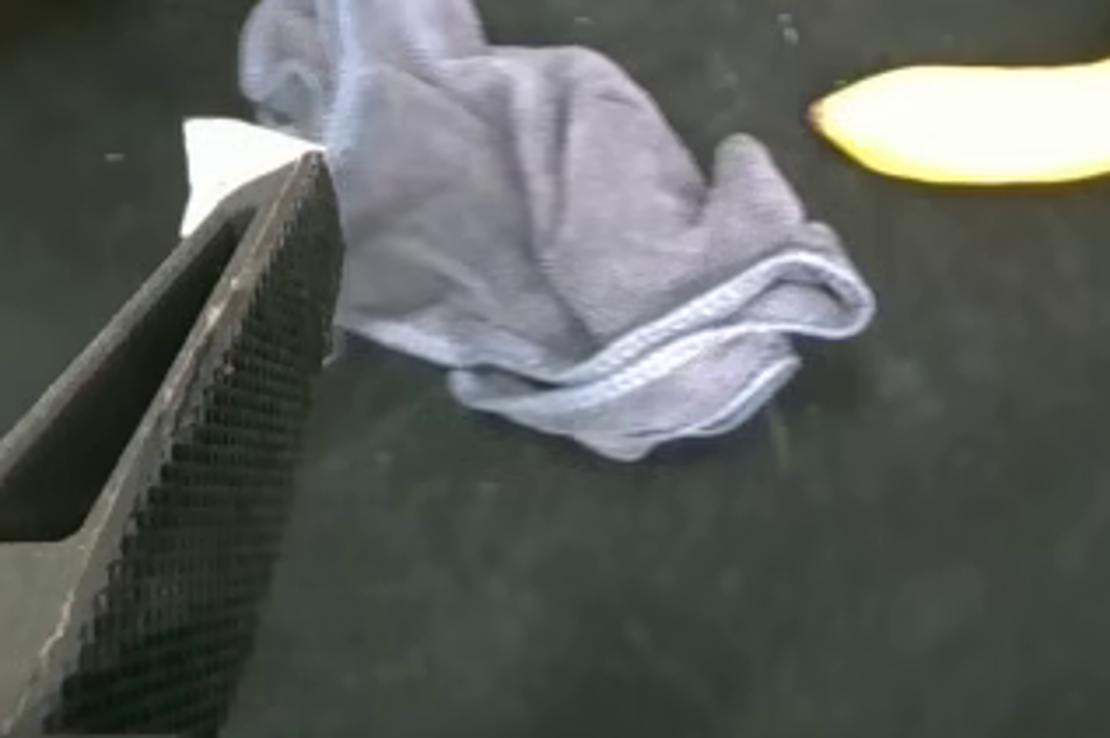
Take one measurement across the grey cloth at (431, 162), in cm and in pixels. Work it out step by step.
Physical size ≈ 15.7 cm
Edges: (241, 44), (783, 380)
Size in the image = √((783 - 241)² + (380 - 44)²) = 638 px
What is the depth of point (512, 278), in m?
0.26
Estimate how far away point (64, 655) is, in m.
0.07
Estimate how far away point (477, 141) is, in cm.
26.4
